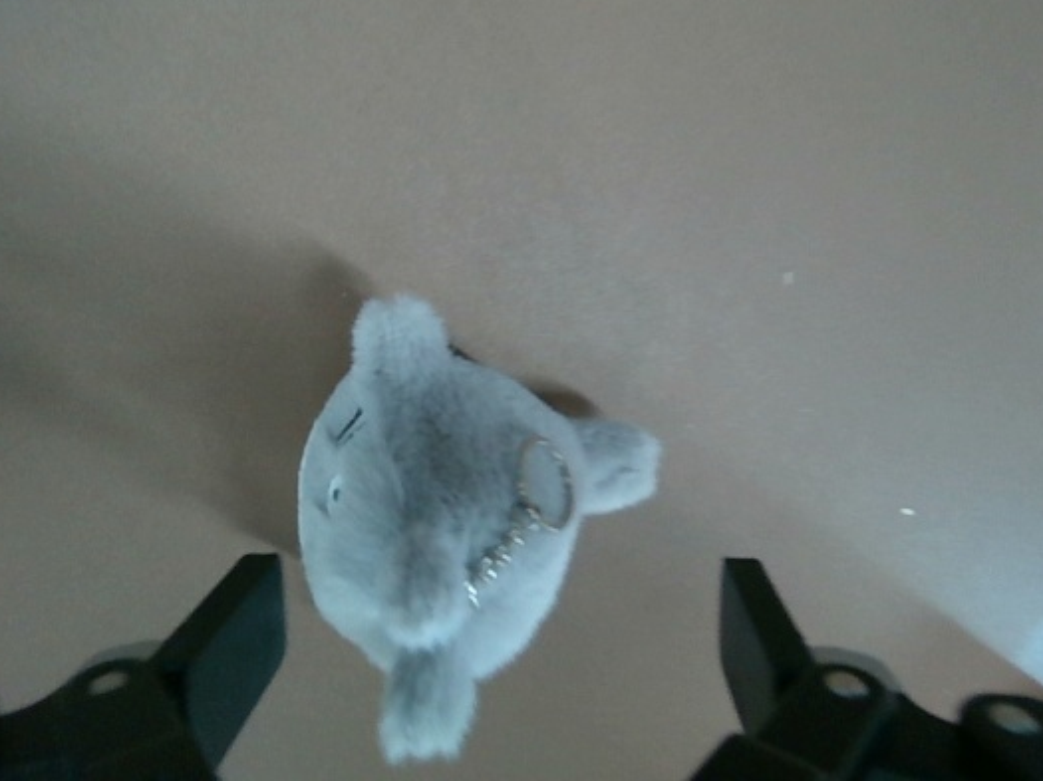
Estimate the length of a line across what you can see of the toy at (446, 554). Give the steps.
Physical span ≈ 7.6 cm
Edges: (301, 469), (549, 615)
Span in pixels = √((549 − 301)² + (615 − 469)²) = 288 px
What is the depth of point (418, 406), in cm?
19.8
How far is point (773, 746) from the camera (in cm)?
8.8
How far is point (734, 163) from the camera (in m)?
0.267
